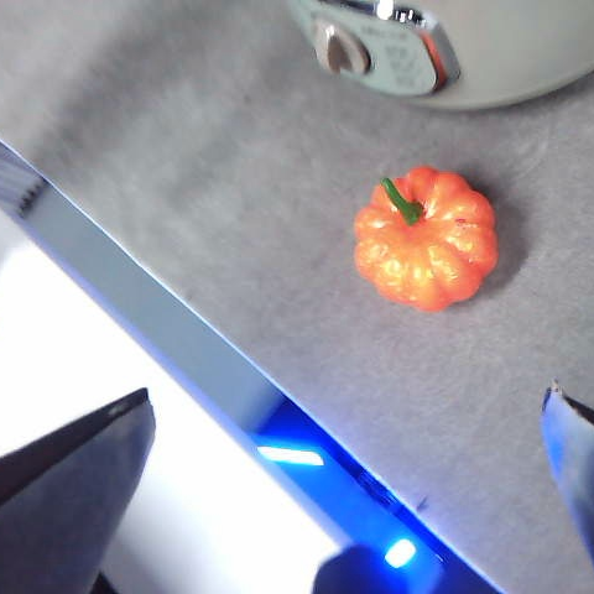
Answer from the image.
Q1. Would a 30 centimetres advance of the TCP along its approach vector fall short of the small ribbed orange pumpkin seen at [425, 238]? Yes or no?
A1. No

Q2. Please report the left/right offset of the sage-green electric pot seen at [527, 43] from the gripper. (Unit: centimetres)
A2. 8.8 centimetres to the right

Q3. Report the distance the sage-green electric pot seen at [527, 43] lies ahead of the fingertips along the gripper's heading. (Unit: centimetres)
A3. 18.6 centimetres

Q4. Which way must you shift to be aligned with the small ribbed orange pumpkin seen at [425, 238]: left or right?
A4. Right

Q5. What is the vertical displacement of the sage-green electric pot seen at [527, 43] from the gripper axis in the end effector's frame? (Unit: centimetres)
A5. 8.8 centimetres up

